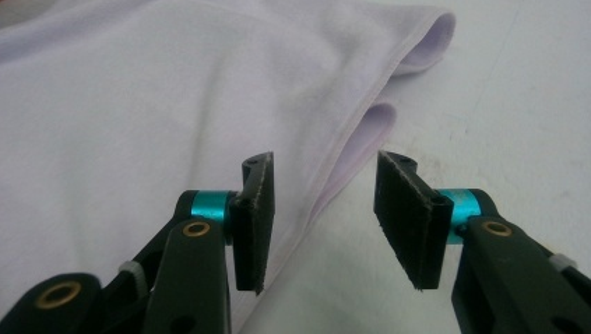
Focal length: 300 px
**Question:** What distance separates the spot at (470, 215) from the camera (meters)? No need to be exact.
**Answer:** 0.07

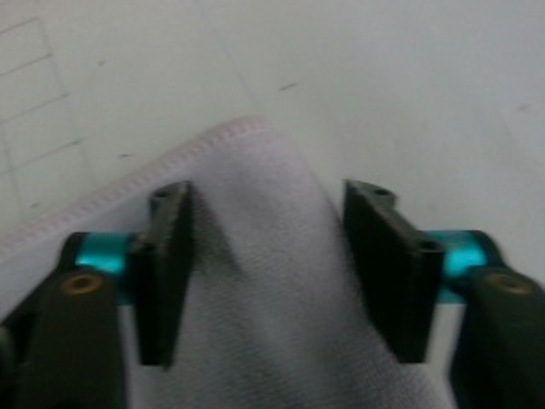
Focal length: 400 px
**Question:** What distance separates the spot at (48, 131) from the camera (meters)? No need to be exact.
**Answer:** 0.12

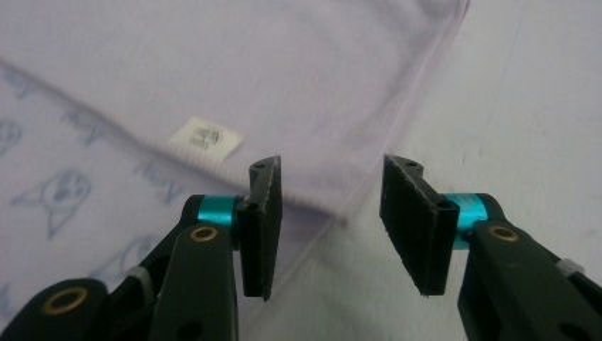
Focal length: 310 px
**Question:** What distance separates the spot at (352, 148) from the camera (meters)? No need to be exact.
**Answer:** 0.15

